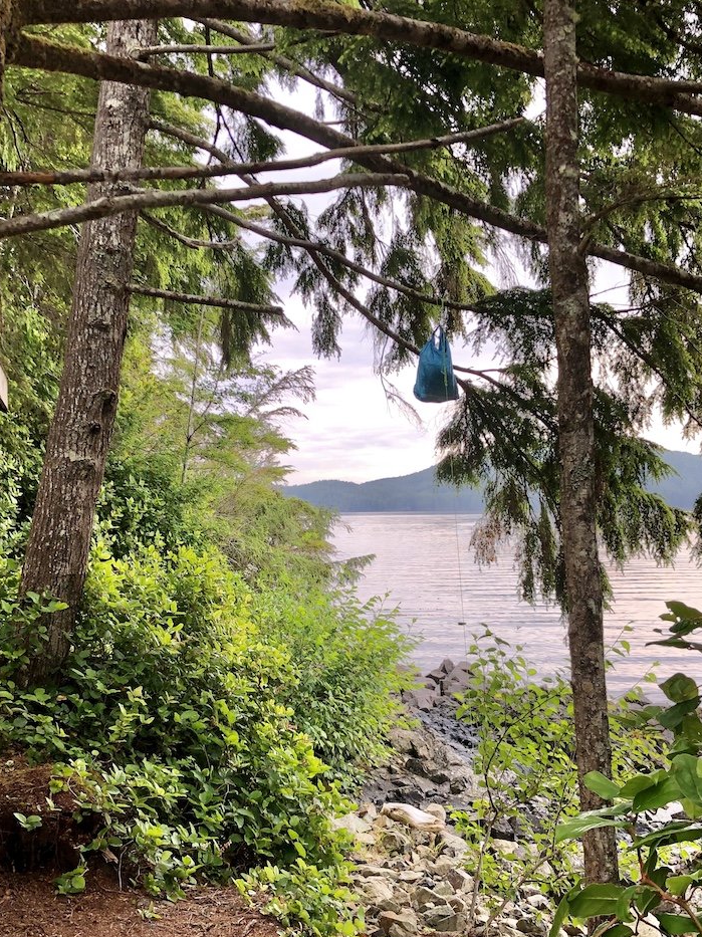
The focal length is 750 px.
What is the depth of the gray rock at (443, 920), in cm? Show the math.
Edges: (423, 917), (465, 917)
Physical size ≈ 27.7 cm
Apparent size = 465 - 423 = 42 px
Depth = focal length * physical size / apparent size = 750 * 27.7 / 42 = 494.6 cm
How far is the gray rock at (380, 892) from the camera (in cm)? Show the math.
Edges: (354, 880), (399, 908)
Physical size ≈ 36.6 cm
Apparent size = sqrt((399 - 354)^2 + (908 - 880)^2) = 53 px
Depth = focal length * physical size / apparent size = 750 * 36.6 / 53 = 517.9 cm
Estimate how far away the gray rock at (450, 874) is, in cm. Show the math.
Edges: (436, 860), (471, 890)
Physical size ≈ 35.5 cm
Apparent size = sqrt((471 - 436)^2 + (890 - 860)^2) = 46 px
Depth = focal length * physical size / apparent size = 750 * 35.5 / 46 = 578.8 cm
